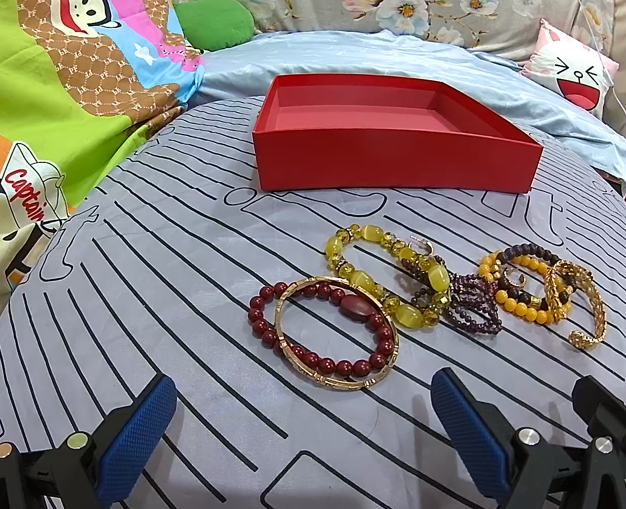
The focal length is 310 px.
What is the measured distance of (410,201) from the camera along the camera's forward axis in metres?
0.222

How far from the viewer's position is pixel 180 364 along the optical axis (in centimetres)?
13.3

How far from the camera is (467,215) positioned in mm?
212

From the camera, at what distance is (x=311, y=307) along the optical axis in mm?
159

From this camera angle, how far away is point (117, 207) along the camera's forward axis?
9.22 inches

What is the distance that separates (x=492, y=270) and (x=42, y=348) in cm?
28.2

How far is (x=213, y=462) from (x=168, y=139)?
36.6 centimetres

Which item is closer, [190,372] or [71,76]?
[190,372]

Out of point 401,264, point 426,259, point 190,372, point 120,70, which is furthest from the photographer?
point 120,70

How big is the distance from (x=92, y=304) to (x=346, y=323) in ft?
0.507

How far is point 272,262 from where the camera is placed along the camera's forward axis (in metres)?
0.181

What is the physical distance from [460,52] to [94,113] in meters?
1.215

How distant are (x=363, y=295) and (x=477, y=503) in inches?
4.53

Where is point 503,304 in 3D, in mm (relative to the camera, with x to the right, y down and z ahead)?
(111, 26, 155)

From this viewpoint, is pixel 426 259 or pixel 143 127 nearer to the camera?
pixel 426 259

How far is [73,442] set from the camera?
5.3cm

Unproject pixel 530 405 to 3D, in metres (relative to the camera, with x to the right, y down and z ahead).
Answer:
(0.106, 0.069, 0.110)

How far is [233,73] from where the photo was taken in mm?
514

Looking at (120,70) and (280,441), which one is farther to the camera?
(120,70)

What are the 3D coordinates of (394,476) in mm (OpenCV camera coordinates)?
(33, 84, 95)

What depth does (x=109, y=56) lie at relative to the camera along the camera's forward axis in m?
0.359

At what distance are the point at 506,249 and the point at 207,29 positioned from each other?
1.161 meters

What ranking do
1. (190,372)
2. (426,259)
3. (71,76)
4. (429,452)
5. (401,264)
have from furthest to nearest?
(71,76) → (401,264) → (426,259) → (190,372) → (429,452)
